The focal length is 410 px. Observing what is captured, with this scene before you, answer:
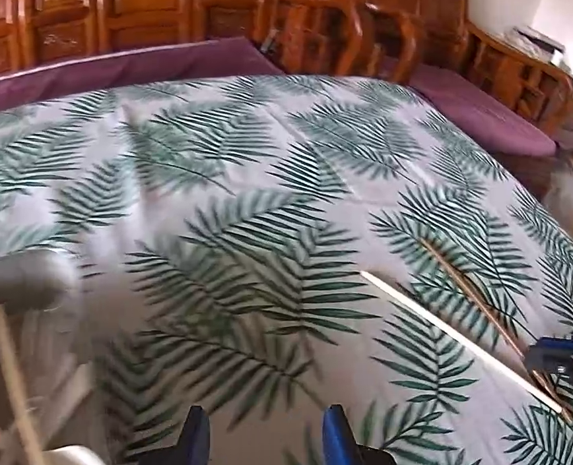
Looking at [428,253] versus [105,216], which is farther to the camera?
[428,253]

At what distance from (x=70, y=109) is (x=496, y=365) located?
54.2 cm

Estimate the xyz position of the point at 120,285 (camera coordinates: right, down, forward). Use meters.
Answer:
(-0.114, 0.034, 0.261)

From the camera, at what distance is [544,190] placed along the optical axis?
3.851 feet

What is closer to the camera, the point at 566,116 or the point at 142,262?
the point at 142,262

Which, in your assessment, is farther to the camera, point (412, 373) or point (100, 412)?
point (412, 373)

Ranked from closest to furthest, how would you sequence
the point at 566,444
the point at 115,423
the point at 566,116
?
the point at 115,423
the point at 566,444
the point at 566,116

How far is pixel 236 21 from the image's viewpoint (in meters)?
1.103

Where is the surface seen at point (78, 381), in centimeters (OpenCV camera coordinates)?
(-11.6, 7.8, 19.2)

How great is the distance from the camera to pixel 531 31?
4.643ft

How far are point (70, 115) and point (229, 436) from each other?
433mm

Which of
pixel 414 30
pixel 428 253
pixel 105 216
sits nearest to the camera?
pixel 105 216

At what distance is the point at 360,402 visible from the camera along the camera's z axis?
225 mm

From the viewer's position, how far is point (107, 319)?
23.9cm

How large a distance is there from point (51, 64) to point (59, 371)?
3.351ft

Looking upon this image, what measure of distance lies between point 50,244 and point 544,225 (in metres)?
0.537

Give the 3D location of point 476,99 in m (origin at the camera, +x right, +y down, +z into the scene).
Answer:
(0.579, -0.433, 1.115)

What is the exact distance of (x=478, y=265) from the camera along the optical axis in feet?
1.144

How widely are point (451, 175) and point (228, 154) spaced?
0.268 meters

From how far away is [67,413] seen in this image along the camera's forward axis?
18.1 centimetres

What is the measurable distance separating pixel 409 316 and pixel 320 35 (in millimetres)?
734

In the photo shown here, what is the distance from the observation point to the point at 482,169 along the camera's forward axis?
514 millimetres

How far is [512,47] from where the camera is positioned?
1238mm
